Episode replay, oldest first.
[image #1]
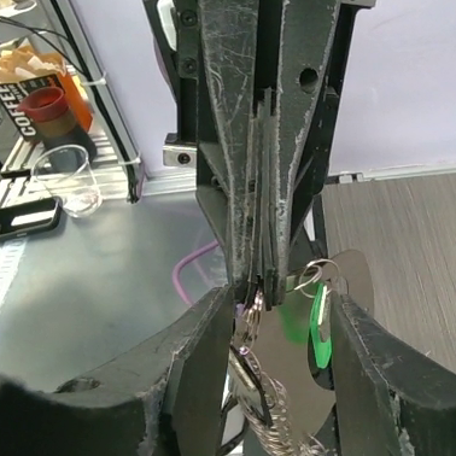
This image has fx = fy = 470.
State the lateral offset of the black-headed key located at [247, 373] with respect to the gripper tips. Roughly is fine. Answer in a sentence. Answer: The left/right gap between the gripper fingers and the black-headed key located at [247, 373] measures 11 millimeters left.
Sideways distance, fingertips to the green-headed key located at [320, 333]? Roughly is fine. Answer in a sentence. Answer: The arm's lateral step to align the jaws with the green-headed key located at [320, 333] is 16 millimeters right.
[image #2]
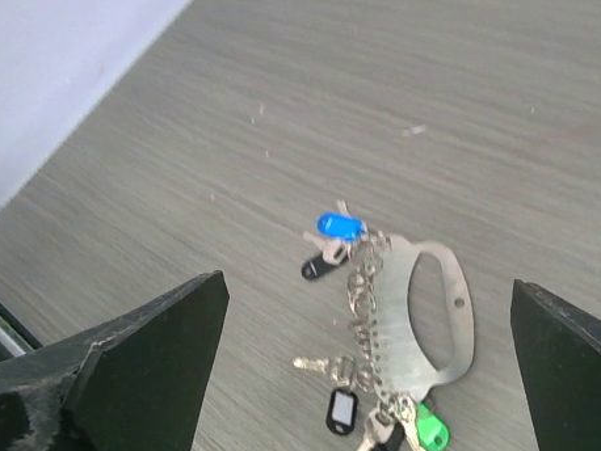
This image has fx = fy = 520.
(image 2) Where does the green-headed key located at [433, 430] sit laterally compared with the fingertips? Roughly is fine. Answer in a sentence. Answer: Centering the tool tip on the green-headed key located at [433, 430] calls for a sideways translation of 45 millimeters right.
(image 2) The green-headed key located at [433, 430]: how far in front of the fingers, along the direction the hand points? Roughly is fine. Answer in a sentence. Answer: Measured along the approach axis, the fingertips are short of the green-headed key located at [433, 430] by 43 millimeters.
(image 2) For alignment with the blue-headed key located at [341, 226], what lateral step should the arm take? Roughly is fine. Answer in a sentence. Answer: Measured left/right from the fingertips, the blue-headed key located at [341, 226] sits 28 millimeters left.
